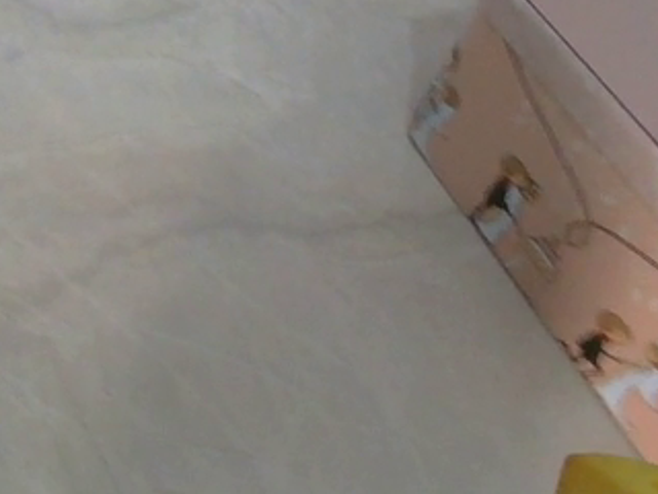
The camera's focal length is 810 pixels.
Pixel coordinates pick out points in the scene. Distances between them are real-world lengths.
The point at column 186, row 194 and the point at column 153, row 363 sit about 3in from each other.
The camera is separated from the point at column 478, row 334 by 12in.
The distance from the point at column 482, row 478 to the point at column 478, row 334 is 2in.
